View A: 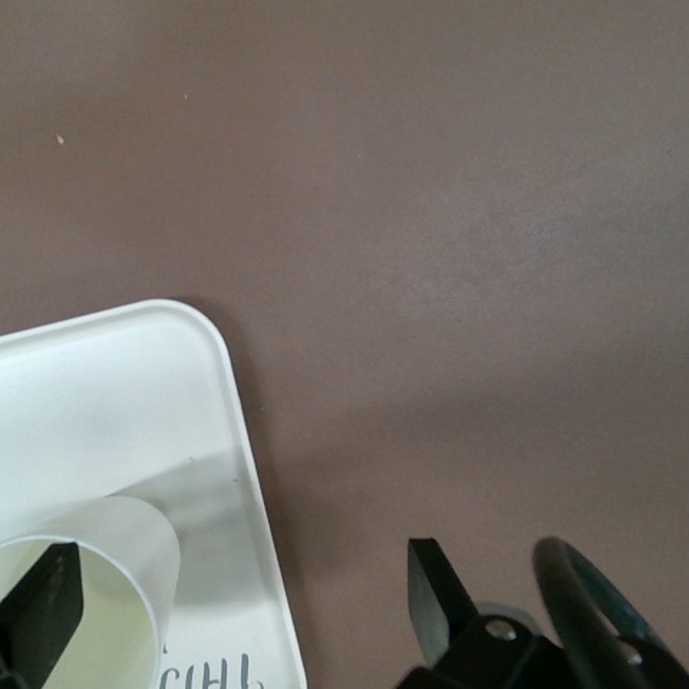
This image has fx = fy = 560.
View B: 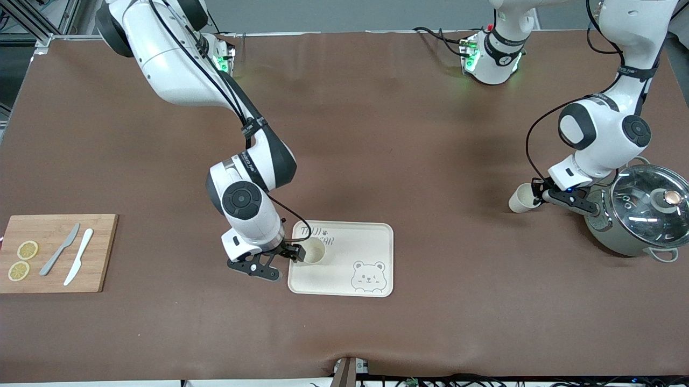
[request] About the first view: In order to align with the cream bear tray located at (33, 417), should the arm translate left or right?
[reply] Left.
